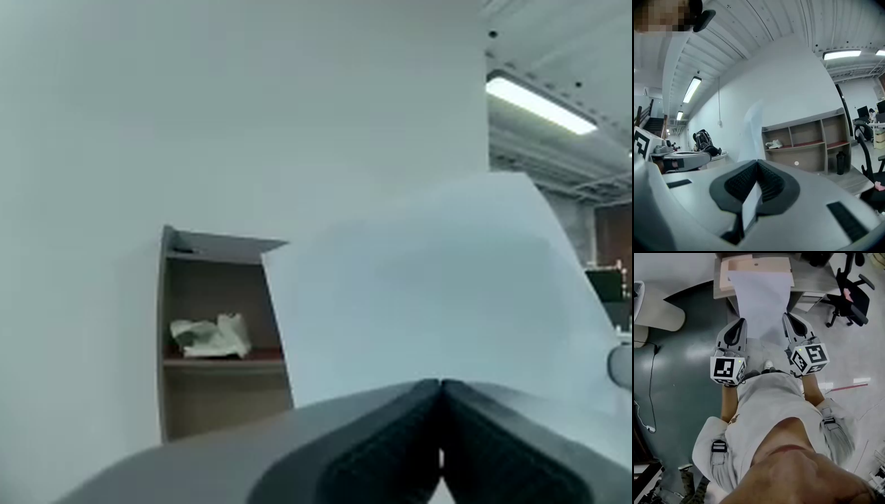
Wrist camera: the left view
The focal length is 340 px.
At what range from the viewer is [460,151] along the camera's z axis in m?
1.067

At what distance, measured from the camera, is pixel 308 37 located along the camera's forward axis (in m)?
0.955

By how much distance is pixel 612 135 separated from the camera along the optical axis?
94.77 inches

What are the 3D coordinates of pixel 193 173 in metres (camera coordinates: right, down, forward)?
(-0.313, -0.190, 0.876)

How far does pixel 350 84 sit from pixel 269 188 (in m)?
0.416

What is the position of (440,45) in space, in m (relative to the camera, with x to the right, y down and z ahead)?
(0.422, -0.785, 1.078)

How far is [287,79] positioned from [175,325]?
2.298 feet

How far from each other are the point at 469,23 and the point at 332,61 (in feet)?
2.288

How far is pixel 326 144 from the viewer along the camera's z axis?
0.956m

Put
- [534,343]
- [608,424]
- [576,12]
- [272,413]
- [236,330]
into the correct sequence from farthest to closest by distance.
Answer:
[576,12]
[272,413]
[236,330]
[534,343]
[608,424]

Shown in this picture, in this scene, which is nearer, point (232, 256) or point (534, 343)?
point (534, 343)

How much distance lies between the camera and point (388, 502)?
0.079 metres

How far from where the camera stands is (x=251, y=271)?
89.1 cm

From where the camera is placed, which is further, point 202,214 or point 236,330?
point 202,214

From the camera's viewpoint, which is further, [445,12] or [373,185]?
[445,12]

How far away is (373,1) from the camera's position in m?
1.019

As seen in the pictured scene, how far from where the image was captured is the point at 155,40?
856 mm

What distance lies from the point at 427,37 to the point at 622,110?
2678 millimetres

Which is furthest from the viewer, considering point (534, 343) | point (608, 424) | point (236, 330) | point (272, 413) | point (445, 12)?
point (445, 12)

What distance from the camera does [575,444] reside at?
0.172 feet

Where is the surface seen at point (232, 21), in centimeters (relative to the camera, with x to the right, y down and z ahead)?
(-28.6, -65.3, 90.5)

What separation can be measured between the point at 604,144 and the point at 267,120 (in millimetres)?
3797

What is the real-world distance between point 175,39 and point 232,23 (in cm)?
16.5
